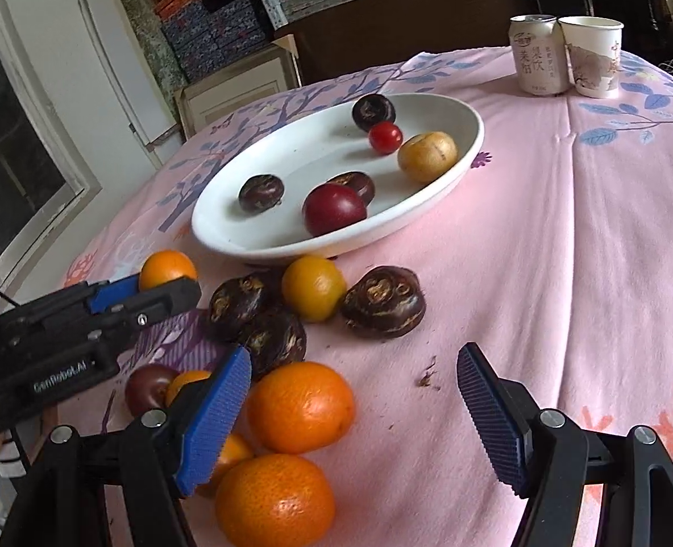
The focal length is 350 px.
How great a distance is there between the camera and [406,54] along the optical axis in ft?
3.255

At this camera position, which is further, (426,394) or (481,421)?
(426,394)

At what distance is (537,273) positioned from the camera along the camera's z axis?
165 mm

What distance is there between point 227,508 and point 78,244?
1.398 meters

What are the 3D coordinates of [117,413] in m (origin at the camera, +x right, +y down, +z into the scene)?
(-0.161, 0.104, 0.206)

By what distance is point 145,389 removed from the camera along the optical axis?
0.554ft

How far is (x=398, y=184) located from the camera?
10.19 inches

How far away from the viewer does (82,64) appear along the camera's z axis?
965mm

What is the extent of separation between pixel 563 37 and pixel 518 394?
378 mm

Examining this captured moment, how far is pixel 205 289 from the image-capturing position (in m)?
0.269

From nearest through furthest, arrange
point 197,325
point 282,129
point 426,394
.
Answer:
point 426,394, point 197,325, point 282,129

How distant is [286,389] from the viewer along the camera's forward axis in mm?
128

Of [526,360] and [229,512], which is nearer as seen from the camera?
[229,512]

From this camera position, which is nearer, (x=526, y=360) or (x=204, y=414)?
(x=204, y=414)

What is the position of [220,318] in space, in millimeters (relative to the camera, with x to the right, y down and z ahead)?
(-73, 28, 210)

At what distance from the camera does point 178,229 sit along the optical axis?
1.227 ft

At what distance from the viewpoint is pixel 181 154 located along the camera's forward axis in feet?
2.000

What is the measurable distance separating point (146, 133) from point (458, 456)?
5.446 feet

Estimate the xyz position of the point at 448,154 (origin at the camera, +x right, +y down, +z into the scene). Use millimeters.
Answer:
(75, -79, 216)

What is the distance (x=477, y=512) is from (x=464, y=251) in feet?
0.473

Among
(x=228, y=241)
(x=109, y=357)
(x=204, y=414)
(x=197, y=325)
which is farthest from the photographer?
(x=228, y=241)

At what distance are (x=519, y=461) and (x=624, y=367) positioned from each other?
96 millimetres

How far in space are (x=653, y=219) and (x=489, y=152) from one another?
0.148 m
